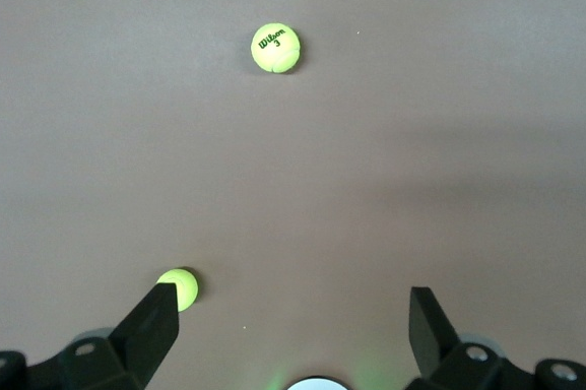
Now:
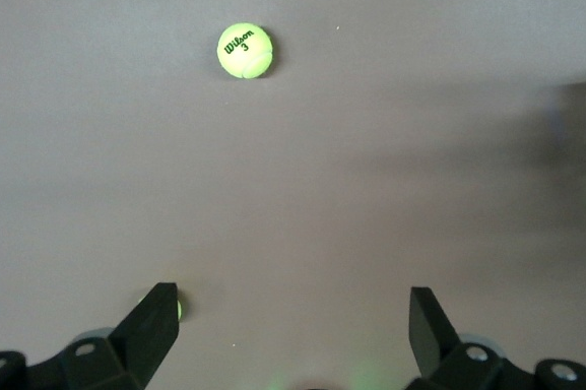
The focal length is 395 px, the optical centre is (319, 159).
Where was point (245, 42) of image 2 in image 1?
[277, 38]
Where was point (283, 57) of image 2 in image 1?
[309, 56]
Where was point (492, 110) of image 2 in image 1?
[494, 112]
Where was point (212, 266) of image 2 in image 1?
[230, 249]
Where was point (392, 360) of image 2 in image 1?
[395, 349]
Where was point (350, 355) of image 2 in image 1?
[355, 343]
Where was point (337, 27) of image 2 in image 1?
[358, 32]
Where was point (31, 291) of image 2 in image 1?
[57, 266]
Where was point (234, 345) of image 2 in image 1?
[244, 328]
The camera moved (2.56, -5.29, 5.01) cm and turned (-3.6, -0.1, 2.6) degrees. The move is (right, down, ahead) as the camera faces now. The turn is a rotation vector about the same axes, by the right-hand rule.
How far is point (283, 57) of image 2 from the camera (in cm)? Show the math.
In image 1: (309, 56)
Lens distortion: small
Without the rotation = (309, 56) rotated by (3.6, 0.1, -2.6) degrees = (304, 30)
Shift in y = 30 − 57 = -27 px
Pixels from centre = 30 − 159 = -129 px
Depth = (focal length × move down − pixels from centre × move ahead) ÷ shift = (395 × (-5.29) − (-129) × 5.01) ÷ (-27) = (-2089.55 − (-646.29)) ÷ (-27) = -1443.26 ÷ (-27) = 53.5 cm
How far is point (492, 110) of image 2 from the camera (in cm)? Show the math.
In image 1: (494, 112)
Lens distortion: small
Without the rotation = (494, 112) rotated by (3.6, 0.1, -2.6) degrees = (494, 79)
Shift in y = 79 − 110 = -31 px
Pixels from centre = 79 − 159 = -80 px
Depth = (focal length × move down − pixels from centre × move ahead) ÷ shift = (395 × (-5.29) − (-80) × 5.01) ÷ (-31) = (-2089.55 − (-400.8)) ÷ (-31) = -1688.75 ÷ (-31) = 54.5 cm
